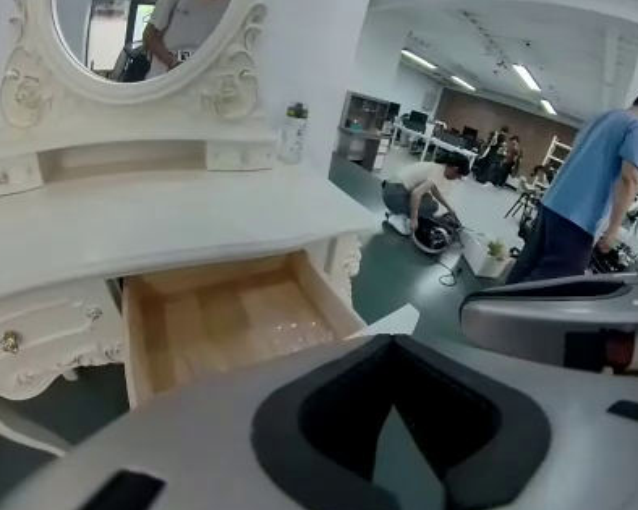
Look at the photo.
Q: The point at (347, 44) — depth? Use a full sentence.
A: The point at (347, 44) sits 0.622 m from the camera.
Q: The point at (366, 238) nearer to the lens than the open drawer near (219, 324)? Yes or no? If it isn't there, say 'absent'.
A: no
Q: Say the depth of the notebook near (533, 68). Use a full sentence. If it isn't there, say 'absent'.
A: absent
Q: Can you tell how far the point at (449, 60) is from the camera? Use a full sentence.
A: The photo places the point at (449, 60) at a depth of 3.466 m.
